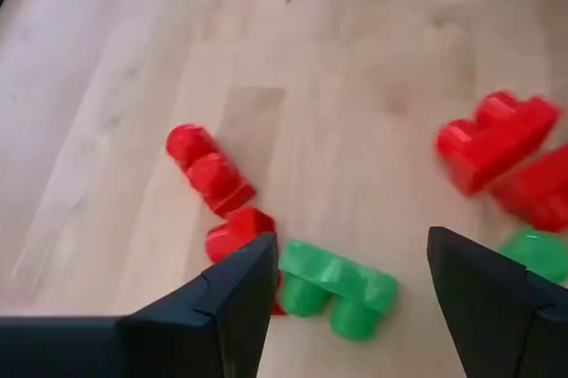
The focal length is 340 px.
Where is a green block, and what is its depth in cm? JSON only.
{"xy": [535, 248], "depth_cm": 16.2}
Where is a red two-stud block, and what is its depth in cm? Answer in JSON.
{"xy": [220, 183], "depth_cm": 21.2}
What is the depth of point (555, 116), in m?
0.188
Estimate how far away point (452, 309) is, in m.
0.090
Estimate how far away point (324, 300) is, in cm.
19.1
